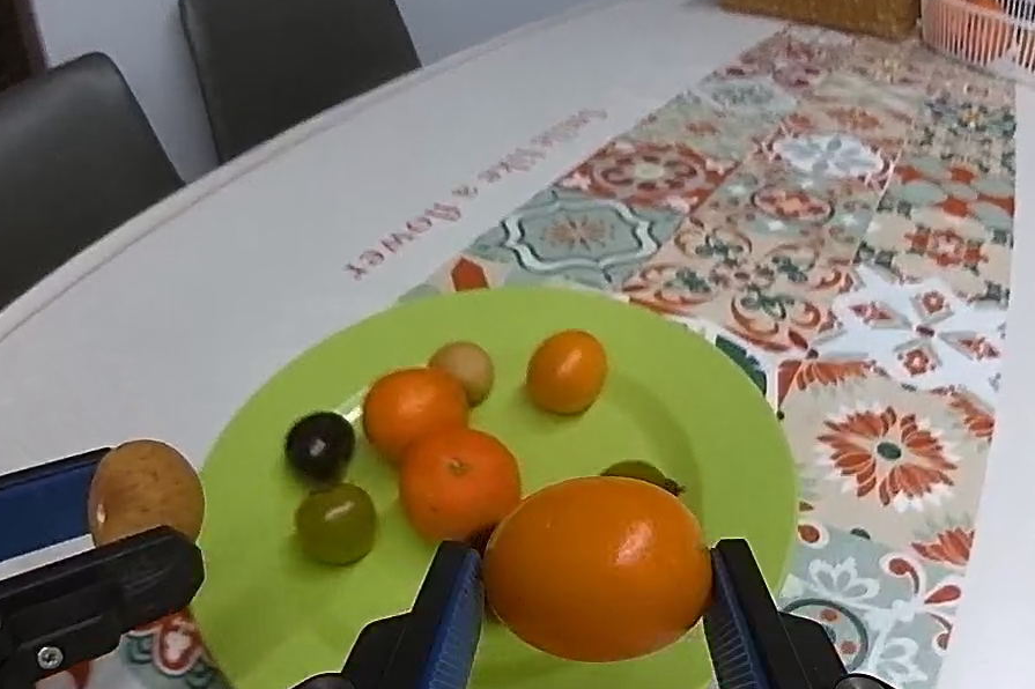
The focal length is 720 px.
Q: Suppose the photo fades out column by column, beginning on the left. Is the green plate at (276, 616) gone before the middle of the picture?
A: yes
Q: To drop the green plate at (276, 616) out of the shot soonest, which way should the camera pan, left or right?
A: right
